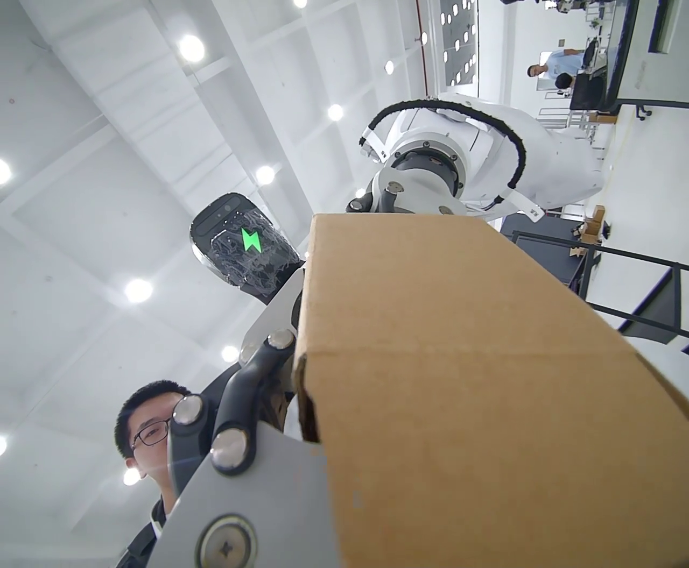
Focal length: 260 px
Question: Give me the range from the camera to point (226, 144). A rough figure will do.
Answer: It's roughly 306 cm from the lens.

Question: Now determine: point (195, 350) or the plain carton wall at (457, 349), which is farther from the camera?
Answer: I think point (195, 350).

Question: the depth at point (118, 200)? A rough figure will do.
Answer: Close to 259 cm.

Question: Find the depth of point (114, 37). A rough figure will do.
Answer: Somewhere near 224 cm.

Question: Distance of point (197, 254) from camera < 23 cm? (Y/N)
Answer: N

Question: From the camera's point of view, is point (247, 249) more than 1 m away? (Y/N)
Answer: N

